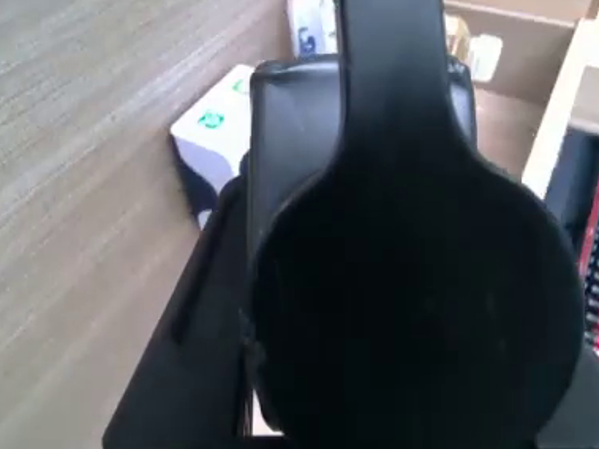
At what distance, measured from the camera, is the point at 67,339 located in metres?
0.363

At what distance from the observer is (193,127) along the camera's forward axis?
14.21 inches

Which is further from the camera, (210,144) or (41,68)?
(210,144)

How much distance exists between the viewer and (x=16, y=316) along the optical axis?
31.2 centimetres

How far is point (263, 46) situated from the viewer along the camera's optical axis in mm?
442

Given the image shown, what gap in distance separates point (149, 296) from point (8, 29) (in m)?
0.250

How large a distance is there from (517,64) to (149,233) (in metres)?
0.687

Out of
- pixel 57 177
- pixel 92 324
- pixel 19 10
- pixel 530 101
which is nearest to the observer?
pixel 19 10

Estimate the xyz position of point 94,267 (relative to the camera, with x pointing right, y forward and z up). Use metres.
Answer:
(-0.144, 0.358, -0.030)

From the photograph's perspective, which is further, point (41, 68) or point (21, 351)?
point (21, 351)

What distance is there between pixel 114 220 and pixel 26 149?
95 mm

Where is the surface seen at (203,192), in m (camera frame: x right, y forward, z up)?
(-0.076, 0.408, 0.026)

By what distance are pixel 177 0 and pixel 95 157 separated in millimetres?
113

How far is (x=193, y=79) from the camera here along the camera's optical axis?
0.374 metres

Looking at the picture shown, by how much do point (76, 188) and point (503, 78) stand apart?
748 millimetres

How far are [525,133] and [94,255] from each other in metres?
0.670

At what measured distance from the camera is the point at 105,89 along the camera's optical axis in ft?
0.991

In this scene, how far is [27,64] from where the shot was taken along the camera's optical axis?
0.252m

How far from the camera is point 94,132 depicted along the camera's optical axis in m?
0.307

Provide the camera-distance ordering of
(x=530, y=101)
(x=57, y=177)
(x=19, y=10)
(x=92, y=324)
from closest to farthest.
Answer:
1. (x=19, y=10)
2. (x=57, y=177)
3. (x=92, y=324)
4. (x=530, y=101)

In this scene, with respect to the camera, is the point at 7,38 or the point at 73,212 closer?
the point at 7,38

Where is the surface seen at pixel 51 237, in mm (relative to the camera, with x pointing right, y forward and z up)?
(-151, 311, -8)

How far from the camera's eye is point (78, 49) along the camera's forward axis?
0.274 m
